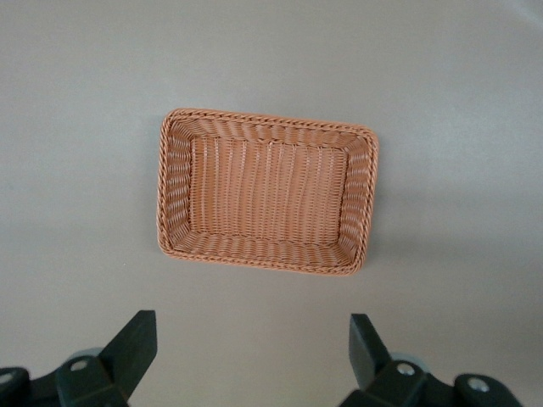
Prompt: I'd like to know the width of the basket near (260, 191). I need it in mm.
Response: 244 millimetres.

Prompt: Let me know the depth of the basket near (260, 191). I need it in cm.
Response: 58.7 centimetres.

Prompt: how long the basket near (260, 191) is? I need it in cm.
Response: 34.4 centimetres.

